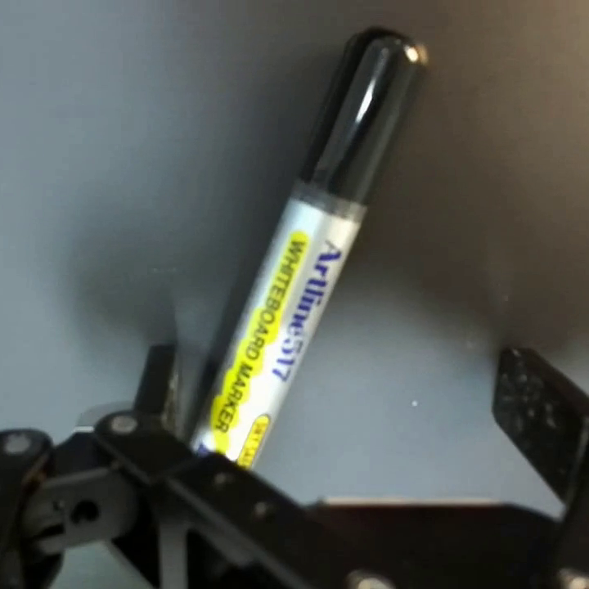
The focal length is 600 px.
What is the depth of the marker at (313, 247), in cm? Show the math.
True size ≈ 1.9 cm
Edges: (274, 231), (345, 260)
Size in the image = √((345 - 274)² + (260 - 231)²) = 77 px
Distance = focal length × true size / size in the image = 600 × 1.9 / 77 = 14.8 cm
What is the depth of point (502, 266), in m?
0.155
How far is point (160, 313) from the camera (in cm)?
16.5
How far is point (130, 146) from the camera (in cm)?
15.2
